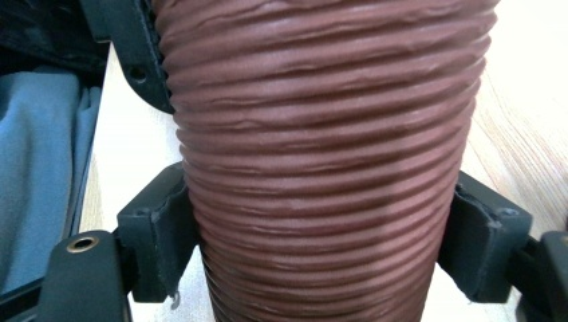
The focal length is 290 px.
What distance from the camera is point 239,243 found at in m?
0.061

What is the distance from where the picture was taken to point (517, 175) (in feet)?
0.540

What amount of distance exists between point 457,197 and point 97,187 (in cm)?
20.0

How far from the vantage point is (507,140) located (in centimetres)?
17.4

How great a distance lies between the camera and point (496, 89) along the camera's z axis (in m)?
0.190

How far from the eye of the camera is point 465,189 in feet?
0.243

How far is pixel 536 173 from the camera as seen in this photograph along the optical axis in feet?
0.538

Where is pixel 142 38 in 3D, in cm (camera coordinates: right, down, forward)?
(-3.5, -3.1, 7.2)

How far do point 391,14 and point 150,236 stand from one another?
6.2cm

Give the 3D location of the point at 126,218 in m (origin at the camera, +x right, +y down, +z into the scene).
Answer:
(-0.034, 0.012, 0.063)

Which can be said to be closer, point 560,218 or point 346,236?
point 346,236

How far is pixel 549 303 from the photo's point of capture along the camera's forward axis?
0.172 ft

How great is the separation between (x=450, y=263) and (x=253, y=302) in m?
0.052

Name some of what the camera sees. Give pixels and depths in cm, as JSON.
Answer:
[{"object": "ribbed wall", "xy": [322, 167], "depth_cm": 5.0}]

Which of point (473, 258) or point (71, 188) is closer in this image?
point (473, 258)

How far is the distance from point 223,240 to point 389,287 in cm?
3.8

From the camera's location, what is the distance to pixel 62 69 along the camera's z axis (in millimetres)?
253

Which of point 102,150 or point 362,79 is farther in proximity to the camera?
point 102,150
